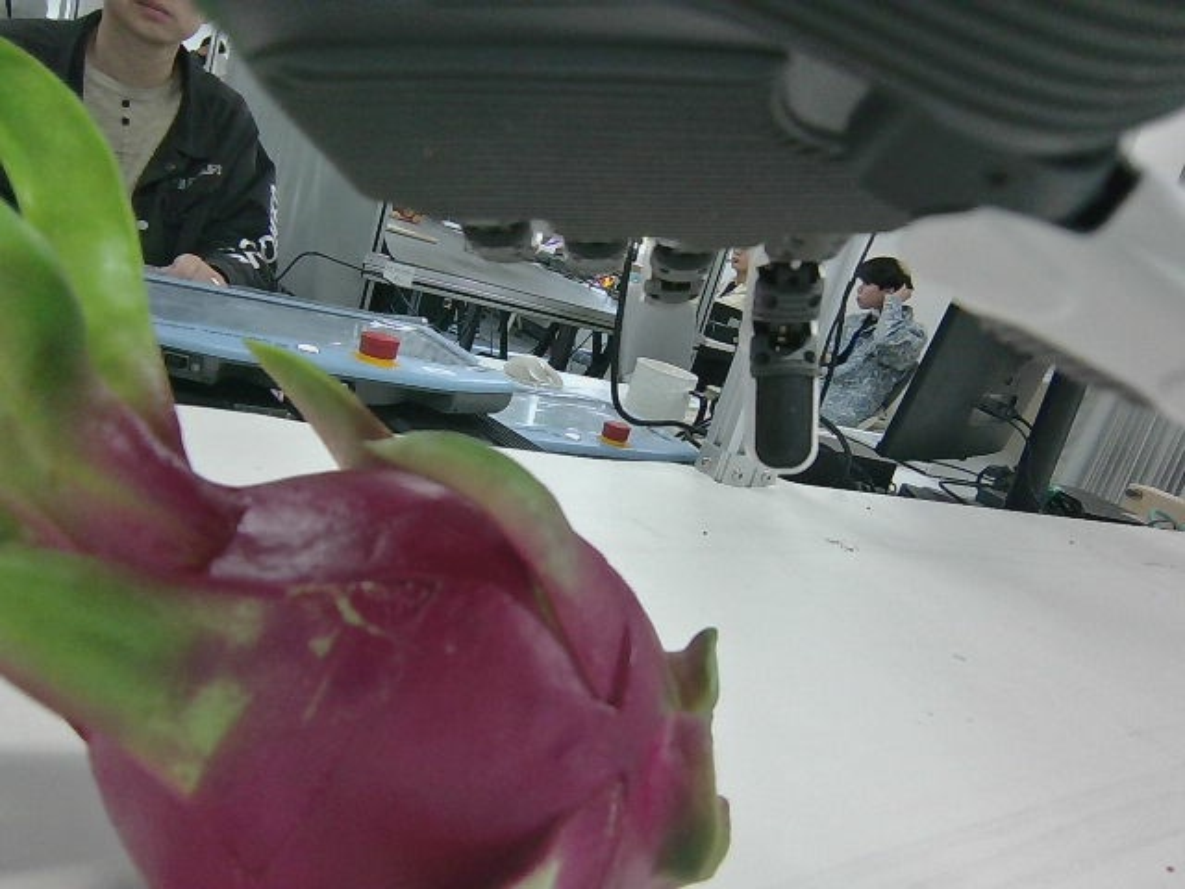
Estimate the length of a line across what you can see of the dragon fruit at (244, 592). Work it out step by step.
Real span ≈ 8.8 cm
Endpoints: (95, 771), (384, 426)
Span in pixels = √((384 − 95)² + (771 − 426)²) = 450 px
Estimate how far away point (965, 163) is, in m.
0.074
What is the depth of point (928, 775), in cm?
33.2
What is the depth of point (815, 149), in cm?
8.2
